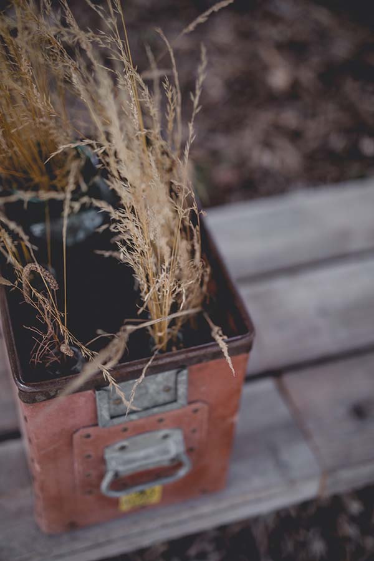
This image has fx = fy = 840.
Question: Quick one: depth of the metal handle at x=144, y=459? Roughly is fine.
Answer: Roughly 0.84 m from the viewpoint.

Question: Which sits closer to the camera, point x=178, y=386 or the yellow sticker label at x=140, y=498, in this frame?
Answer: Point x=178, y=386, I think.

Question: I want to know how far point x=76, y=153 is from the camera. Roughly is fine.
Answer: It's roughly 0.84 m from the lens.

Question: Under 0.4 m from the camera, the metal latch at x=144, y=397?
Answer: nope

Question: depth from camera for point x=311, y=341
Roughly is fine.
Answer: That's 1.09 m.

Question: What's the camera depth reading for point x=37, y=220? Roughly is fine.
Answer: Point x=37, y=220 sits about 0.85 m away.

